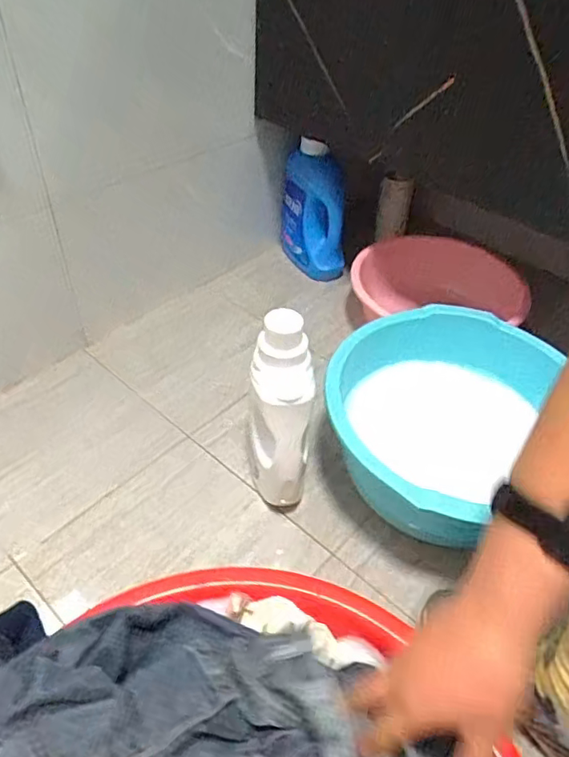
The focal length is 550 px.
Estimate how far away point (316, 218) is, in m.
1.139
